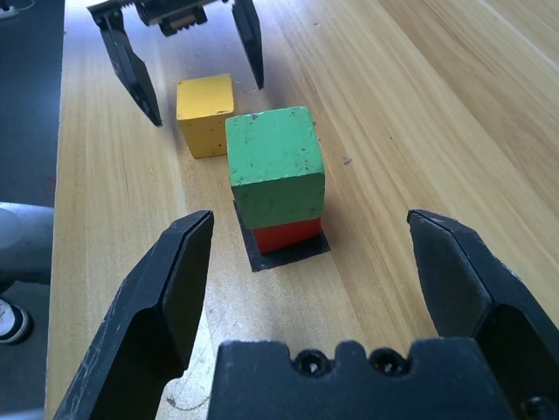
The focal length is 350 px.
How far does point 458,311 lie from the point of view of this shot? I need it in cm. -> 8.5 cm
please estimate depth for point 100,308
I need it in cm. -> 19.8 cm
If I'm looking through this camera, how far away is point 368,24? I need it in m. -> 0.310 m
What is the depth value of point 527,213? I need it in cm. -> 20.3 cm
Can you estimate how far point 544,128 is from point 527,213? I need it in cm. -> 7.4 cm
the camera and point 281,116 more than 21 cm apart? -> no
